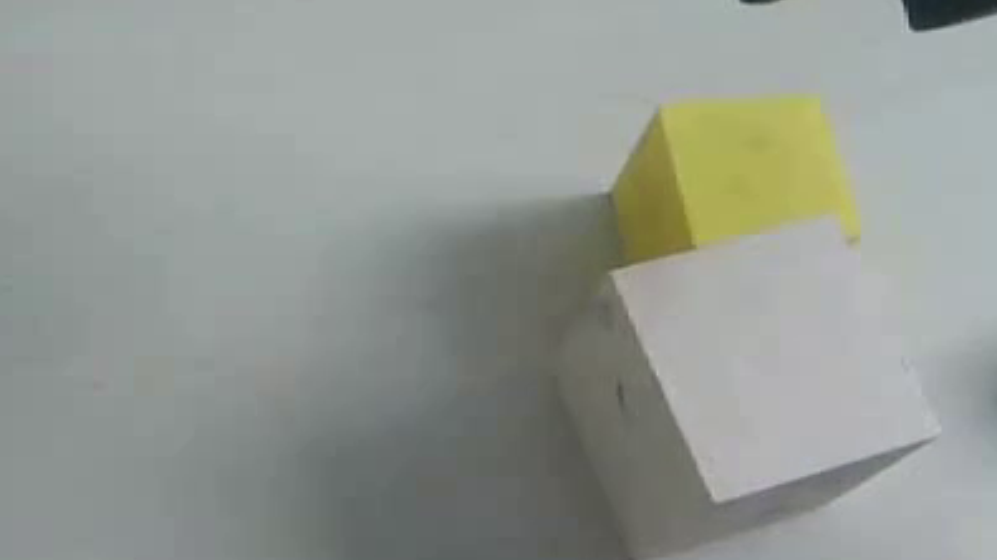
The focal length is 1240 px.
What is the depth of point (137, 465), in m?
0.44
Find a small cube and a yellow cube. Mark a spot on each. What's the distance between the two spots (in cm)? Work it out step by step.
Small cube: at (735, 379), depth ≈ 38.6 cm
Yellow cube: at (720, 170), depth ≈ 43.6 cm
Offset across the image ≈ 7.4 cm
Depth offset = 43.6 − 38.6 = 5.0 cm
Total distance = √(offset across the image² + depth offset²) = √(7.4² + 5.0²) = 8.9 cm
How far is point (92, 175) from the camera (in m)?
0.49
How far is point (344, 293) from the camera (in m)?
0.47
